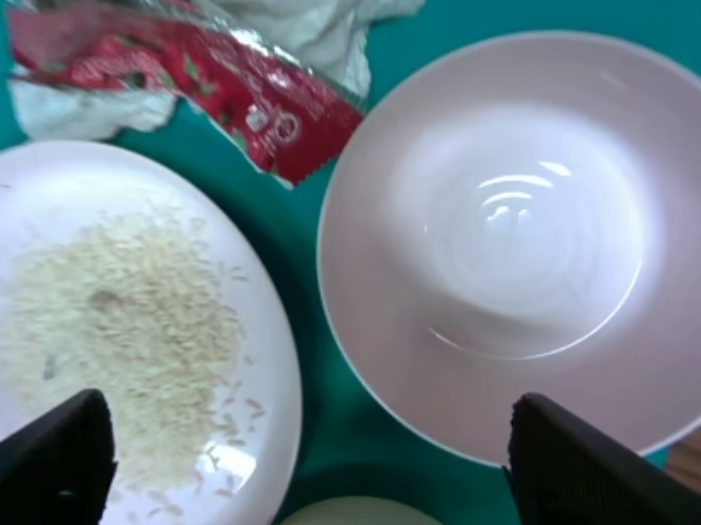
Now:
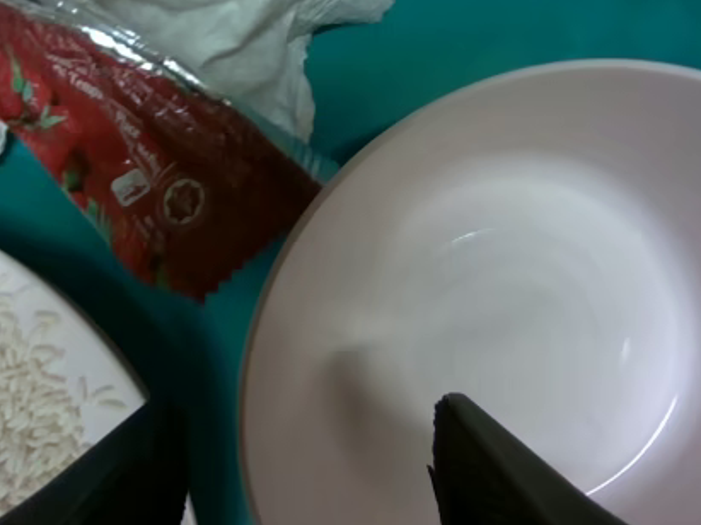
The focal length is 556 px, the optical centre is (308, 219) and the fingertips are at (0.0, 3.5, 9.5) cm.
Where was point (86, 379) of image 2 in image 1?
[223, 262]
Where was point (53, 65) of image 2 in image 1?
[212, 55]
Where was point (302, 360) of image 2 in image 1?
[360, 235]
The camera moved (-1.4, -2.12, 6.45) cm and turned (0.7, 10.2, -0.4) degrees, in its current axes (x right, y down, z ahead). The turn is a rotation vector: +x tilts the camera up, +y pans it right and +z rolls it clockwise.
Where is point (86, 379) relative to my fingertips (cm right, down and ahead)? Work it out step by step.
Match in image 1: (223, 262)
Lens distortion: small
Corrected for the turn = (223, 262) rotated by (-0.7, -10.2, 0.4) degrees = (117, 270)
Disparity in y = 270 − 379 = -109 px
Pixels from centre = 270 − 219 = 51 px
Depth = (focal length × move down − pixels from centre × move ahead) / disparity = (556 × (-2.12) − 51 × 6.45) / (-109) = (-1178.72 − 328.95) / (-109) = -1507.67 / (-109) = 13.8 cm
Right of the camera = (x − centre x) × depth / focal length = (86 − 308) × 13.8 / 556 = -5.5 cm
Down from the camera = (y − centre y) × depth / focal length = (379 − 219) × 13.8 / 556 = 4.0 cm
From the fingertips = (right, down, depth) − fingertips = (-5.5, 4.0, 13.8) − (0.0, 3.5, 9.5) = (-5.5, 0.5, 4.3) cm
Is that point where the fingertips would close? no
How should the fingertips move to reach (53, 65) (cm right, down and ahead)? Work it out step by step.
Match in image 1: (212, 55)
Lens distortion: small
Corrected for the turn = (212, 55) rotated by (-0.7, -10.2, 0.4) degrees = (107, 54)
Disparity in x = 107 − 53 = 54 px
Pixels from centre = 107 − 308 = -201 px
Depth = (focal length × move right − pixels from centre × move ahead) / disparity = (556 × (-1.4) − (-201) × 6.45) / 54 = (-778.4 − (-1296.45)) / 54 = 518.05 / 54 = 9.6 cm
Right of the camera = (x − centre x) × depth / focal length = (53 − 308) × 9.6 / 556 = -4.4 cm
Down from the camera = (y − centre y) × depth / focal length = (65 − 219) × 9.6 / 556 = -2.7 cm
From the fingertips = (right, down, depth) − fingertips = (-4.4, -2.7, 9.6) − (0.0, 3.5, 9.5) = (-4.4, -6.2, 0.1) cm
Is that point where the fingertips would close? no
